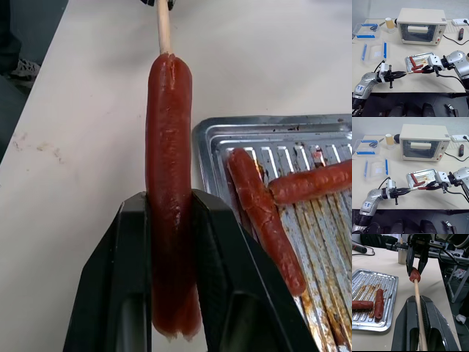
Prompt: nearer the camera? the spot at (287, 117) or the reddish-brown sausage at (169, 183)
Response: The closer one is the reddish-brown sausage at (169, 183).

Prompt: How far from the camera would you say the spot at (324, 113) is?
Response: The depth is 9.3 in.

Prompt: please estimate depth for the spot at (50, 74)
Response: 8.0 in, roughly.

